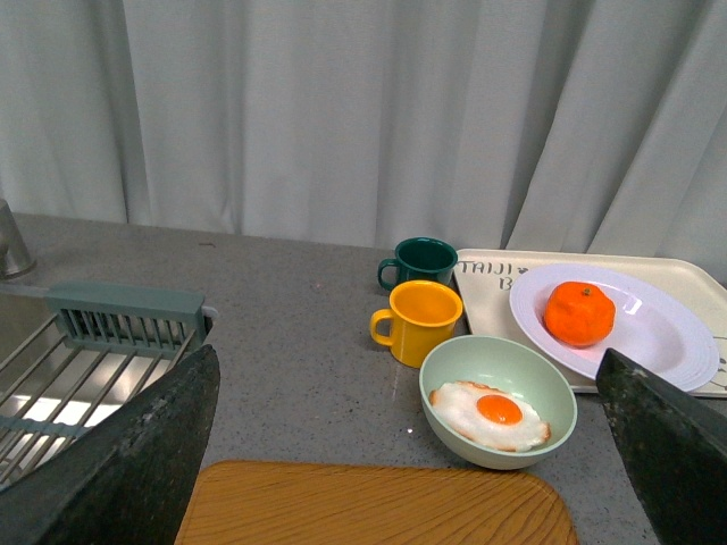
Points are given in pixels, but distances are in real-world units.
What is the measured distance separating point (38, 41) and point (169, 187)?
0.232m

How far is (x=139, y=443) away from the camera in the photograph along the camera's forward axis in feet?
0.227

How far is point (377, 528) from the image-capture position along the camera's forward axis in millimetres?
330

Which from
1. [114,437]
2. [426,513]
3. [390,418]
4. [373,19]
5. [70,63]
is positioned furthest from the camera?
[70,63]

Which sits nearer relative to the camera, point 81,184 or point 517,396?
point 517,396

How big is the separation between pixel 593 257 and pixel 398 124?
0.354m

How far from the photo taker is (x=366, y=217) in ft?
2.219

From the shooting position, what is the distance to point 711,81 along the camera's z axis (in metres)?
0.522

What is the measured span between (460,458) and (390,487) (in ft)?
0.237

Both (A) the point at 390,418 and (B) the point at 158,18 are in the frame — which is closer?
(A) the point at 390,418

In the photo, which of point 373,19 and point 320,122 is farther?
point 320,122

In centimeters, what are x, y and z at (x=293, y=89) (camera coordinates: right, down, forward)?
(-8.9, -24.4, 58.1)

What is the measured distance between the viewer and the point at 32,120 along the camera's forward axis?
2.090ft

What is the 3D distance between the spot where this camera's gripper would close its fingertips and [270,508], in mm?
294

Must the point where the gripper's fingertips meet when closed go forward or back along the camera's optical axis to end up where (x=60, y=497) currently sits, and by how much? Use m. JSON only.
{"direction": "back", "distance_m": 0.043}

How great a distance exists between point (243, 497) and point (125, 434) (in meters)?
0.315

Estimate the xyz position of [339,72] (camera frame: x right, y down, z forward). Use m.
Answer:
(-0.029, -0.258, 0.562)

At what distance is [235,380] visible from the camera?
46.4 centimetres

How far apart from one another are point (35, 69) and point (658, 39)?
77.9 cm

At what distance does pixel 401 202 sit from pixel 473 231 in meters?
0.115

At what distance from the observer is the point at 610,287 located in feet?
1.991

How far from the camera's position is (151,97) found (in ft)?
1.938

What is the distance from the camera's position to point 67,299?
556mm

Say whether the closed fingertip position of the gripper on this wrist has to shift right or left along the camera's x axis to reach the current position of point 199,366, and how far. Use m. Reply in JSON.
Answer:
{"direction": "left", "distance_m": 0.042}

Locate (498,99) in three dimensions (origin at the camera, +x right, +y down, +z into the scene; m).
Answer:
(0.169, -0.224, 0.561)

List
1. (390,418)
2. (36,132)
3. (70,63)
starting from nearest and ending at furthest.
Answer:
(390,418) → (70,63) → (36,132)

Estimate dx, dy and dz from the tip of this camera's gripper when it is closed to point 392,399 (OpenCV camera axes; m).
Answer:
(0.019, 0.101, 0.350)
